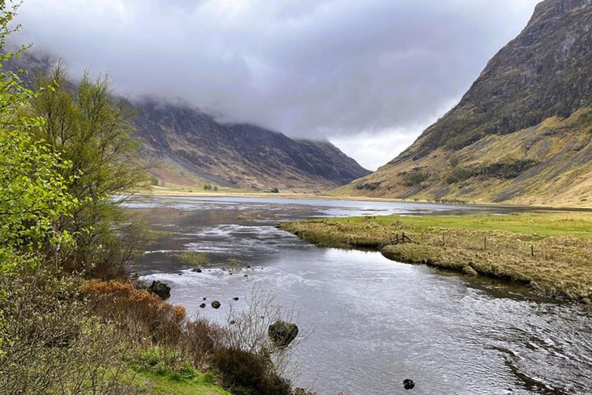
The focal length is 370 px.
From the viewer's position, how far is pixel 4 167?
7602mm

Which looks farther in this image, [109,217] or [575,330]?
[109,217]

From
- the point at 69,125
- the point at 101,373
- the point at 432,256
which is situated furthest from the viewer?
the point at 432,256

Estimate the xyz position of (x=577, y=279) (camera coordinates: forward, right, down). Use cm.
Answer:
(3014, 2282, 665)

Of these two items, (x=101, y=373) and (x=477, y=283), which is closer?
(x=101, y=373)

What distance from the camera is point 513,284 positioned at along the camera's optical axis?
107 feet

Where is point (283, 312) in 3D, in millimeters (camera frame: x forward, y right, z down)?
(24609, -831, 7580)

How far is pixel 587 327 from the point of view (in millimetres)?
21891

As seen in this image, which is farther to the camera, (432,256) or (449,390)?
(432,256)

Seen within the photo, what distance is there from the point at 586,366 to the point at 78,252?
3015 centimetres

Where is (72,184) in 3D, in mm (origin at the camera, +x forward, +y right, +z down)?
(25016, -15030, -878)

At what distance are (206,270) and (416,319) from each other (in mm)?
21131

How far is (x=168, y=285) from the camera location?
1217 inches

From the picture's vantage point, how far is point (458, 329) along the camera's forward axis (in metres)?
22.2

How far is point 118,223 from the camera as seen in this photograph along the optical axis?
29.3 metres

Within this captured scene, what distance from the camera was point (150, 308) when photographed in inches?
807

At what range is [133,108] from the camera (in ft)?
102

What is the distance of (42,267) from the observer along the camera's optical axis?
58.7 feet

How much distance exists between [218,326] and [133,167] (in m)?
16.0

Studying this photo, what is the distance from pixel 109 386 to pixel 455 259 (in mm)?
39302

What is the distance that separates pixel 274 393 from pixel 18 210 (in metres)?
10.5

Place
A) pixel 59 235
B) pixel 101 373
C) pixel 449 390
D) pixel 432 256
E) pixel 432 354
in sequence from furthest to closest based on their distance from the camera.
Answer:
pixel 432 256 > pixel 432 354 > pixel 449 390 > pixel 101 373 > pixel 59 235

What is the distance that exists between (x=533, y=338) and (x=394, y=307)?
27.9 feet
